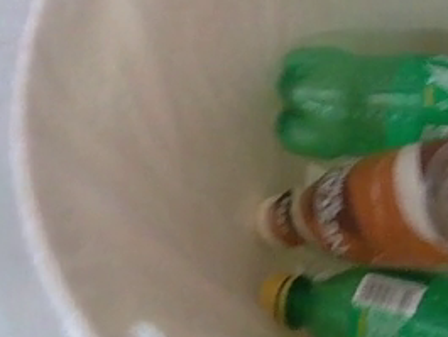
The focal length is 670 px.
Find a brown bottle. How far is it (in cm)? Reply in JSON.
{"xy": [387, 204], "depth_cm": 29.2}
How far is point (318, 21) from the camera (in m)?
0.361
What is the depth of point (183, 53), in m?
0.312
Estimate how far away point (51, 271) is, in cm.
20.1
